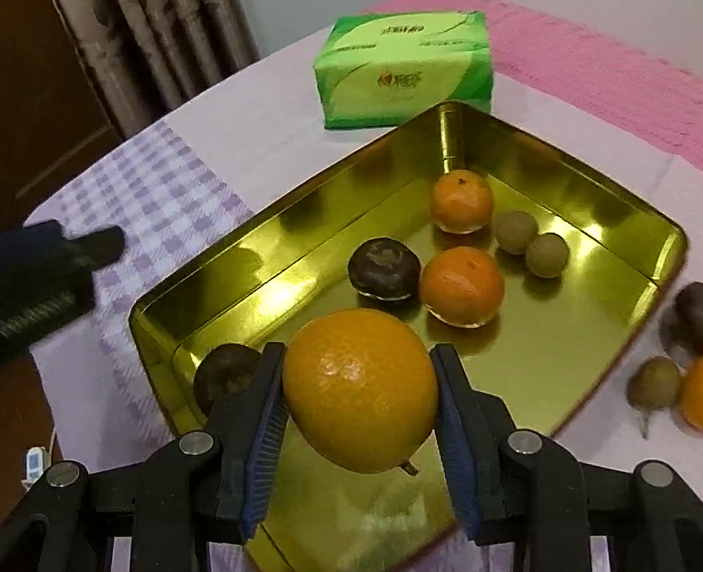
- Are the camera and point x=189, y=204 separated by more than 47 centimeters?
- No.
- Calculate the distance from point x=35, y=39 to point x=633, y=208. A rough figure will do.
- 125 centimeters.
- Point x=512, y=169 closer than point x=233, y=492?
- No.
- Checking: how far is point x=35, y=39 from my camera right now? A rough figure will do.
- 81 centimeters.
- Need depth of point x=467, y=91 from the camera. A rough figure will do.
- 30 centimeters.
